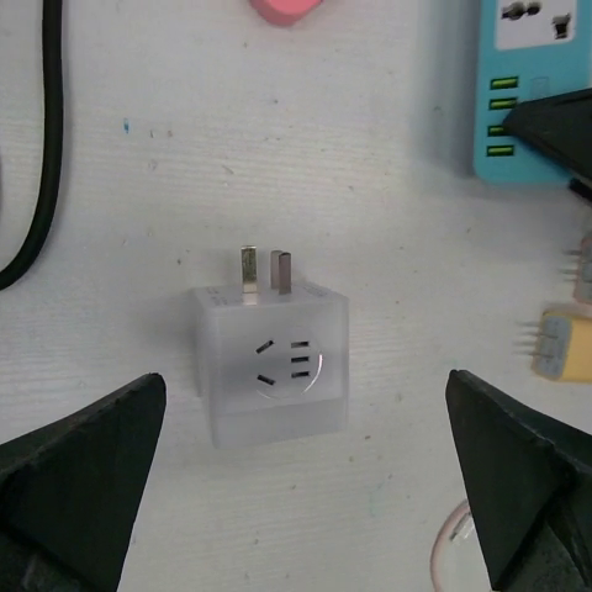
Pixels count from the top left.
<question>my fingertips and the yellow plug, less than 10cm apart? True or false?</question>
<answer>False</answer>
<question>Straight-line distance, gripper fingertips to the white cube socket?</question>
<answer>4.4cm</answer>
